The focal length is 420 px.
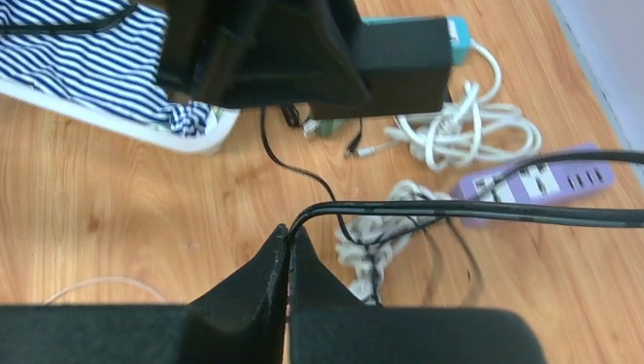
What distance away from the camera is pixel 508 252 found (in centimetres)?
43.4

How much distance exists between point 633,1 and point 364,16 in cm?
29.2

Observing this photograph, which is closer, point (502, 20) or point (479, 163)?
point (479, 163)

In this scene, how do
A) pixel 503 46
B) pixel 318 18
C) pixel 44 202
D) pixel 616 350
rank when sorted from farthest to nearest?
pixel 503 46, pixel 44 202, pixel 616 350, pixel 318 18

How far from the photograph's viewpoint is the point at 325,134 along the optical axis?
18.47 inches

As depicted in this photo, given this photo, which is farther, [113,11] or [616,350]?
[113,11]

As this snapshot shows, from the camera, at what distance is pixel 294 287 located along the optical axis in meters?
0.087

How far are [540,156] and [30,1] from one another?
59.3 cm

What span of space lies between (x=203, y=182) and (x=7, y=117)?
0.250 metres

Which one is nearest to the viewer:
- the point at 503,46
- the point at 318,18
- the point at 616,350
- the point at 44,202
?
the point at 318,18

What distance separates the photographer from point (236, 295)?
0.271 feet

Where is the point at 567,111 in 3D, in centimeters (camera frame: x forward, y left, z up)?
(49.6, -28.8, 8.3)

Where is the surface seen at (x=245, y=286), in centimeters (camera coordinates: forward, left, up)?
(8.7, 1.6, -2.2)

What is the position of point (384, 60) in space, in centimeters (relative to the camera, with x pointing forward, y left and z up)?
(19.4, -2.9, 5.6)

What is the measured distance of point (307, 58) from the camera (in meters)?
0.169

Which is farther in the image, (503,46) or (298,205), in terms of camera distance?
(503,46)

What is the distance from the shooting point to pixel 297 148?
468 mm

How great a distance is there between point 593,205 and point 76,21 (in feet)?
1.987

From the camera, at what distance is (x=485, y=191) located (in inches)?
16.70

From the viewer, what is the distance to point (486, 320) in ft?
0.110

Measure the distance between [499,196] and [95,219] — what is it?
0.417 m

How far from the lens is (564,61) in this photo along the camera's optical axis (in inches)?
20.55

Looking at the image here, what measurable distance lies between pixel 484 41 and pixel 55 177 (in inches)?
20.93
